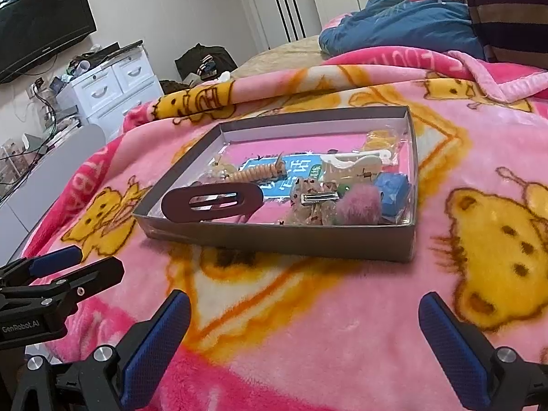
**Question:** How far away from the viewer does the shallow grey box sit? Answer in a sentence.
**Answer:** Relative to the camera, the shallow grey box sits at a depth of 20.2 centimetres.

**Question:** The pink pom-pom — how wide is it in reality? Answer in a sentence.
**Answer:** For the pink pom-pom, the width is 3.4 centimetres.

**Question:** Can you tell how far the pink pom-pom is from the camera? Answer in a sentence.
**Answer:** The pink pom-pom appears at a camera distance of 20.4 centimetres.

